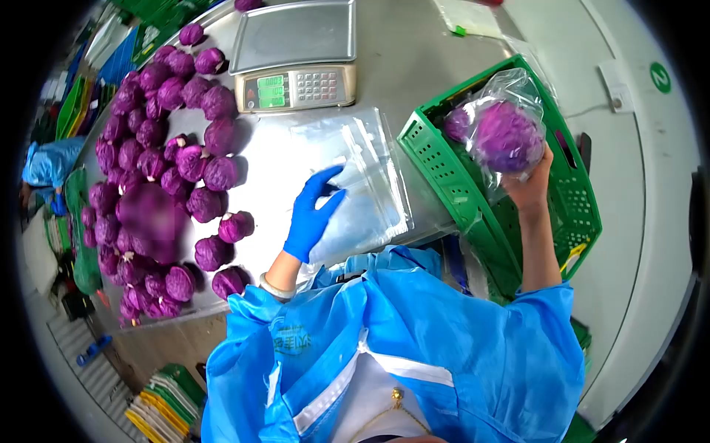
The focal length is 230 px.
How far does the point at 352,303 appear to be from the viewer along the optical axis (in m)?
0.273

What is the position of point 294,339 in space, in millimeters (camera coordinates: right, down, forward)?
(-74, 132, 228)

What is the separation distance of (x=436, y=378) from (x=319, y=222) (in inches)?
10.64

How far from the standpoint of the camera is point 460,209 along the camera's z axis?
21.06 inches

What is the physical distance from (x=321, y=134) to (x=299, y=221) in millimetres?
339

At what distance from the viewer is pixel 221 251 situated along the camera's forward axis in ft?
1.839

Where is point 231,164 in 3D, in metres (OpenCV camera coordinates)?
(-0.342, -0.158, 0.524)

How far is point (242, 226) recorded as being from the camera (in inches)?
22.09

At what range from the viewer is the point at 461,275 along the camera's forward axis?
122.4 cm

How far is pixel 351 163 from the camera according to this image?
0.584 m

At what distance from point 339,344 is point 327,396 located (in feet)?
0.183

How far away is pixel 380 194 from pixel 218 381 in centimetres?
55.5

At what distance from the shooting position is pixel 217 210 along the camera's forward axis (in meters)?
0.555

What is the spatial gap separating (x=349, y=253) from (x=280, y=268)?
319 millimetres

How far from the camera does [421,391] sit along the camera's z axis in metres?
0.139

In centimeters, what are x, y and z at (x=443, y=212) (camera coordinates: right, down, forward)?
(26.1, -3.5, 67.4)

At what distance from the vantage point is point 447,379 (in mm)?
142
